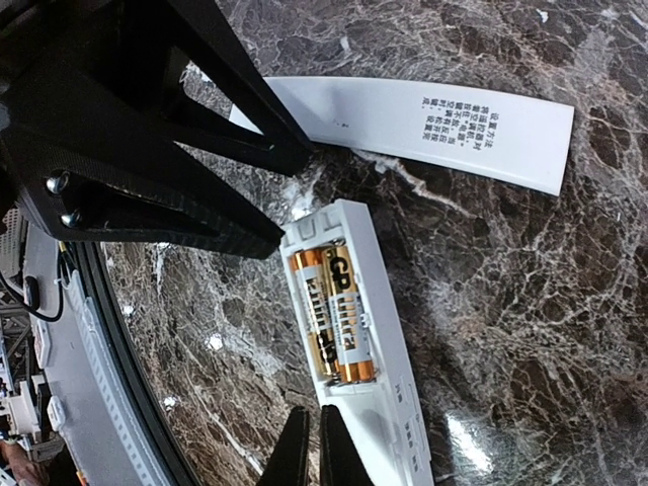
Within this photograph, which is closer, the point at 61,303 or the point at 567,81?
the point at 567,81

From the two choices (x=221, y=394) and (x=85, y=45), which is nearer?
(x=85, y=45)

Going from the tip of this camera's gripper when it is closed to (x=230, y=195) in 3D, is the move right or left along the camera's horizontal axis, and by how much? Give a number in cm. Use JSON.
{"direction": "left", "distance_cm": 2.2}

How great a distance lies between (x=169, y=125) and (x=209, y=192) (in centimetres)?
5.6

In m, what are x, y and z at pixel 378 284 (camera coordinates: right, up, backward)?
(0.021, -0.013, -0.111)

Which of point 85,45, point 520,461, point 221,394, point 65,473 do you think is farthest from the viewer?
point 65,473

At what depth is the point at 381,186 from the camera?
0.124 metres

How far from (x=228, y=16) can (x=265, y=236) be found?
167 mm

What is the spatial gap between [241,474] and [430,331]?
0.150 metres

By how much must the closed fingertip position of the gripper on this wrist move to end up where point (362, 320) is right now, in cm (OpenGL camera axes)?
(1.4, 2.9, -1.0)

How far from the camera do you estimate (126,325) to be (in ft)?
0.832

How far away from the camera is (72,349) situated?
0.362 metres

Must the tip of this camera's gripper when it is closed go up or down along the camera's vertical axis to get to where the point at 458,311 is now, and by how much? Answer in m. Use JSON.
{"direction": "up", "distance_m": 0.030}

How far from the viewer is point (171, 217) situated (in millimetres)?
99

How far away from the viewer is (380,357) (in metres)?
0.101

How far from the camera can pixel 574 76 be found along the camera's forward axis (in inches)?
3.19

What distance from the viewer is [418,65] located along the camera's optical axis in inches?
4.46

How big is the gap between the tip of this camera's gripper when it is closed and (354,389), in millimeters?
18

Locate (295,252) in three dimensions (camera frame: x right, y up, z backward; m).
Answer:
(-0.007, -0.003, -0.119)

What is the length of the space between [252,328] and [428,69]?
137 mm

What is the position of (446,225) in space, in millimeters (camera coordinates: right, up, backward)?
(44, 6, -110)

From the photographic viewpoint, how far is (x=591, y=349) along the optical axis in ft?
0.263

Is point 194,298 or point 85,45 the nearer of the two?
point 85,45

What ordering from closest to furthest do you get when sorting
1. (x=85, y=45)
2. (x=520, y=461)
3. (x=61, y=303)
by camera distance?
1. (x=85, y=45)
2. (x=520, y=461)
3. (x=61, y=303)

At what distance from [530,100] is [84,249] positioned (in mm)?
391

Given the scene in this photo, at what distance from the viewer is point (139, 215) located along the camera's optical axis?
3.84 inches

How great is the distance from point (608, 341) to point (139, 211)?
151 mm
